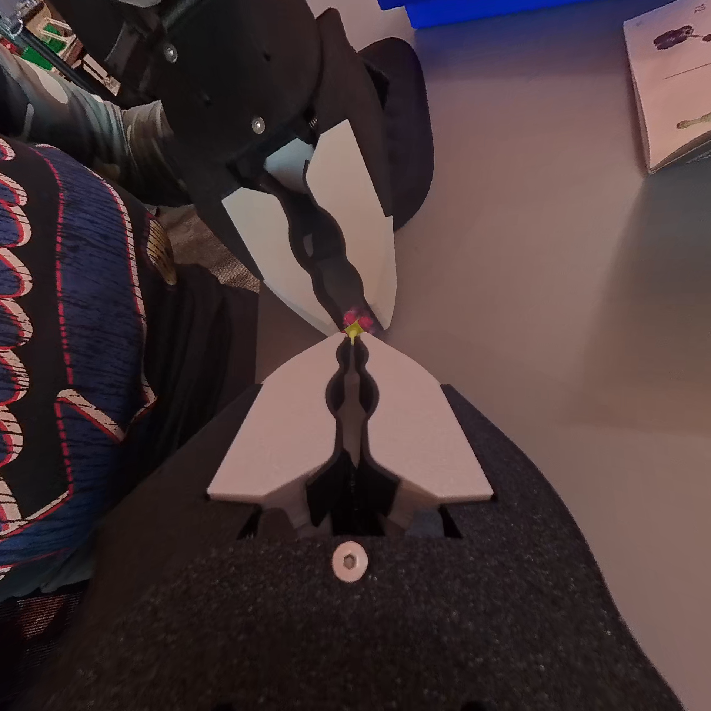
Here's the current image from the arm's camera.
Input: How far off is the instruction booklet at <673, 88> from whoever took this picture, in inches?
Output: 5.3
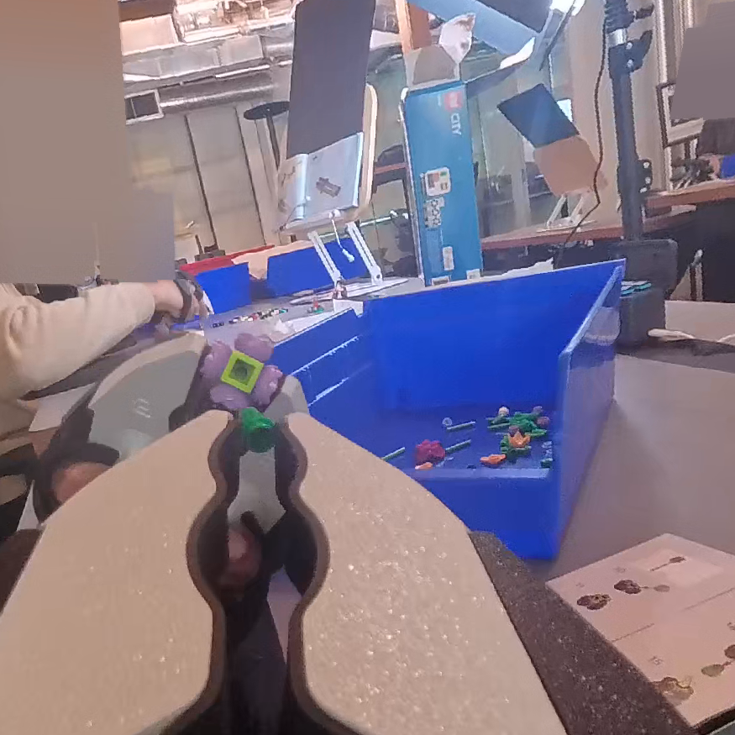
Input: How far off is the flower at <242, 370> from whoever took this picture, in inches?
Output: 6.2
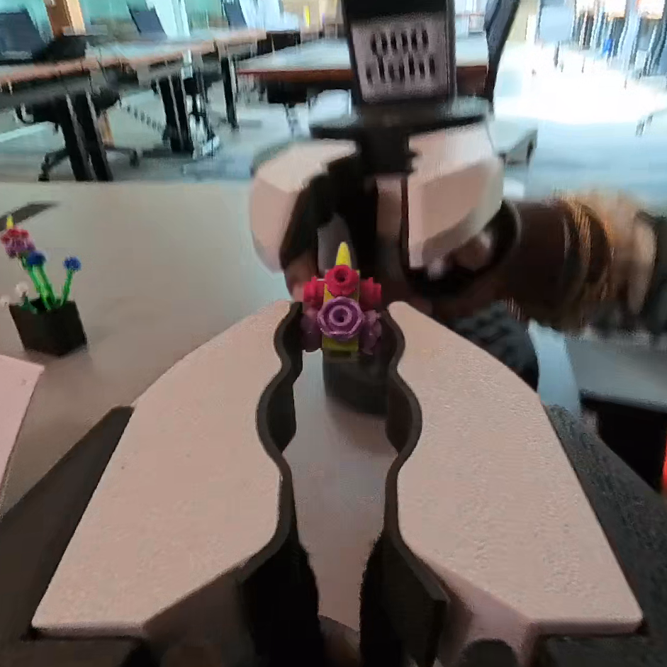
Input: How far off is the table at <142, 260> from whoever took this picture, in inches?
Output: 21.2
